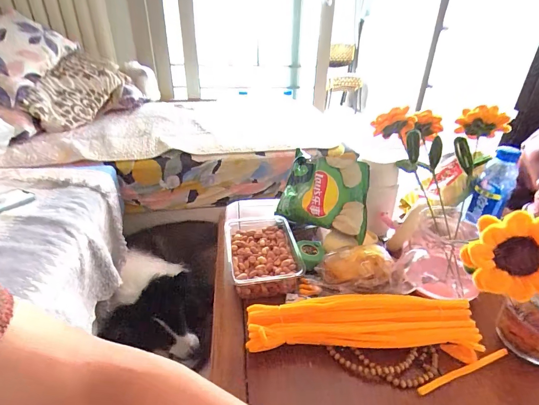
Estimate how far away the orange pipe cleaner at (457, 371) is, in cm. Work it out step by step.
Opposite edges: (417, 393), (507, 350)
True span ≈ 12.4 cm
Span in pixels = √((507 - 417)² + (393 - 350)²) = 100 px
Focal length ≈ 330 px
Distance = focal length × true span / span in pixels = 330 × 12.4 / 100 = 40.9 cm
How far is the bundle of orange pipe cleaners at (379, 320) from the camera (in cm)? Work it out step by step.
Opposite edges: (247, 324), (475, 323)
True span ≈ 30.4 cm
Span in pixels = √((475 - 247)² + (324 - 323)²) = 228 px
Distance = focal length × true span / span in pixels = 330 × 30.4 / 228 = 44.0 cm
